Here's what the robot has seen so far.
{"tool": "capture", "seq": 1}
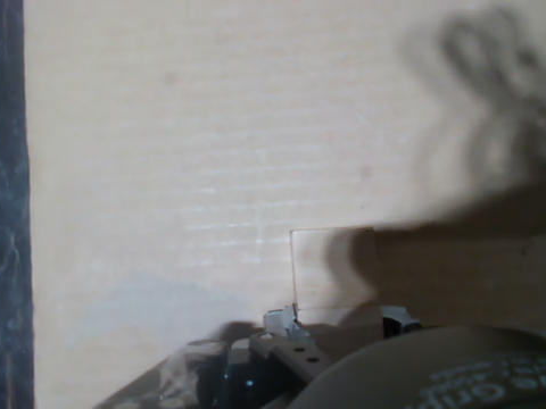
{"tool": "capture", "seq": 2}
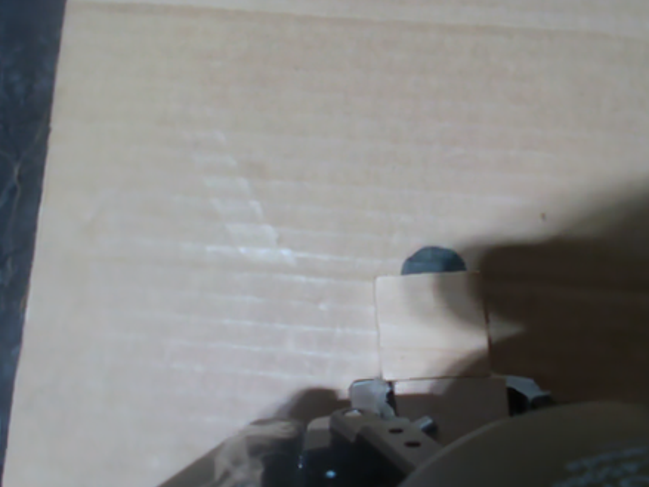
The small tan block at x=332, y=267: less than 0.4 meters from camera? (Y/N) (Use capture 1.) Y
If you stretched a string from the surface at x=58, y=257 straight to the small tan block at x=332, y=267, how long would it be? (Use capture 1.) 0.120 meters
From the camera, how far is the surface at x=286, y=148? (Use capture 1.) 0.226 meters
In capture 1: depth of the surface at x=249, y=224 0.224 meters
